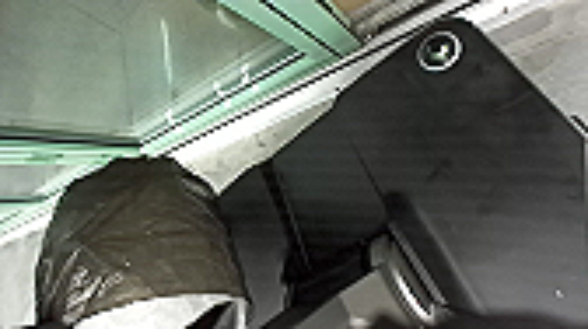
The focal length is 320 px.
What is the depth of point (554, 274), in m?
0.34
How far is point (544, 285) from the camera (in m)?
0.34
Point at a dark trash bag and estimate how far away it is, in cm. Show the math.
Location: (138, 246)
Edge pixels: (43, 251), (222, 222)
Apparent size = √((222 - 43)² + (251 - 222)²) = 181 px
True size ≈ 22.8 cm
Depth = focal length · true size / apparent size = 320 · 22.8 / 181 = 40.3 cm
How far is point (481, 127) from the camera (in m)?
0.39
